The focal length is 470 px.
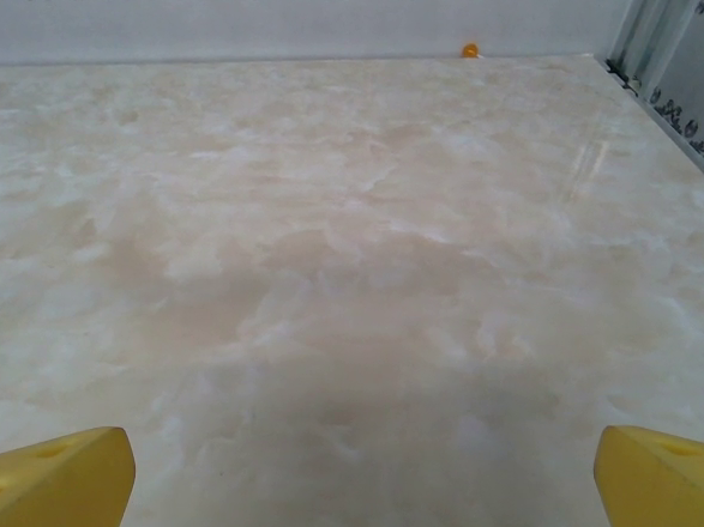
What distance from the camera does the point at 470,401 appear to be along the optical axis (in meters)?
0.184

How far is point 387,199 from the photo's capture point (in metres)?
0.270

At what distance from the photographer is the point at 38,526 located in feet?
0.225

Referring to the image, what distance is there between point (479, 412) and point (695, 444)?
0.107m

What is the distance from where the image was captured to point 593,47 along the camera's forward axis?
0.442m

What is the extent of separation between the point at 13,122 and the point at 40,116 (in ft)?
0.053

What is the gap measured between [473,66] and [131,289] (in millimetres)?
315

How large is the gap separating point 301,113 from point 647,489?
307mm

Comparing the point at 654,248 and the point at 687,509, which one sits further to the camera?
the point at 654,248

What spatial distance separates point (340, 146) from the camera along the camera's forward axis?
0.305 m

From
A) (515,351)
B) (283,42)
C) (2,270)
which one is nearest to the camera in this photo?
(515,351)

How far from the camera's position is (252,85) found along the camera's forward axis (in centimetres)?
36.1

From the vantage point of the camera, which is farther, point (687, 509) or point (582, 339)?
point (582, 339)

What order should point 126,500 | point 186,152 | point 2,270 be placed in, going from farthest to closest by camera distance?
point 186,152 → point 2,270 → point 126,500

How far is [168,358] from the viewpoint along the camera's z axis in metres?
0.197

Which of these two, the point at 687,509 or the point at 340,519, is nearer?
the point at 687,509

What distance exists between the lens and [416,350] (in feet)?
0.658

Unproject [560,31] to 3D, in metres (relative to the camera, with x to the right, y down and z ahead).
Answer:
(0.192, -0.214, 0.431)

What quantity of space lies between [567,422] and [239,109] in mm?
283

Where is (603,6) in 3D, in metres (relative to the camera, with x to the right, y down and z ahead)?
(0.225, -0.230, 0.417)

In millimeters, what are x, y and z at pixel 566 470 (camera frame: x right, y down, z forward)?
(77, 75, 166)

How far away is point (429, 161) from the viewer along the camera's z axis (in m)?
0.296

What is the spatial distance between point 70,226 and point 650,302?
295mm
